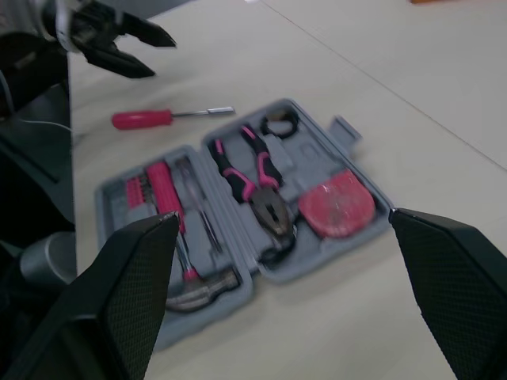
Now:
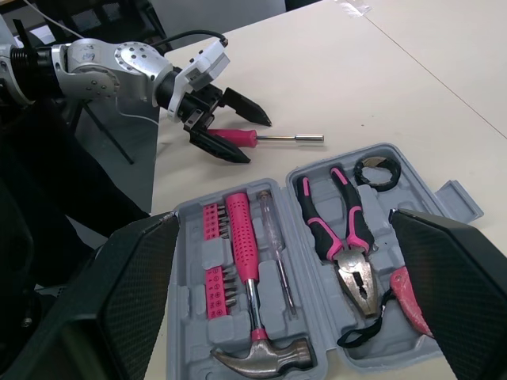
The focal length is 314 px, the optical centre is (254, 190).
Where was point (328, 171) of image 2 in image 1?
[238, 130]
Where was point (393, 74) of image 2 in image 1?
[288, 45]
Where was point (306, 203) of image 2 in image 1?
[220, 159]
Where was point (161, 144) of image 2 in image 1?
[76, 137]
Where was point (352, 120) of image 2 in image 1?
[256, 87]
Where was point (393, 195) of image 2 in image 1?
[294, 139]
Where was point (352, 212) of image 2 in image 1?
[261, 158]
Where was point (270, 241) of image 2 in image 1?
[192, 197]
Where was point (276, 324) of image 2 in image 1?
[205, 262]
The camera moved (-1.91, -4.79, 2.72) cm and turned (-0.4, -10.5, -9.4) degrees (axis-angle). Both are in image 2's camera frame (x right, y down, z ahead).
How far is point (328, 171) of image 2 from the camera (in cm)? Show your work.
Match in image 1: (238, 130)
Lens distortion: small
With the camera's turn undone = (238, 130) rotated by (0.4, 10.5, 9.4) degrees = (306, 130)
Parallax in y = 130 - 171 = -41 px
Pixels from centre = 130 - 190 = -60 px
Depth = (focal length * move down - pixels from centre * move ahead) / parallax = (314 * (-4.79) - (-60) * 2.72) / (-41) = (-1504.06 - (-163.2)) / (-41) = -1340.86 / (-41) = 32.7 cm
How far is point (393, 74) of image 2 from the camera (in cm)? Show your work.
Match in image 1: (288, 45)
Lens distortion: small
With the camera's turn undone = (288, 45) rotated by (0.4, 10.5, 9.4) degrees = (373, 48)
Parallax in y = 48 - 74 = -26 px
Pixels from centre = 48 - 190 = -142 px
Depth = (focal length * move down - pixels from centre * move ahead) / parallax = (314 * (-4.79) - (-142) * 2.72) / (-26) = (-1504.06 - (-386.24)) / (-26) = -1117.82 / (-26) = 43.0 cm
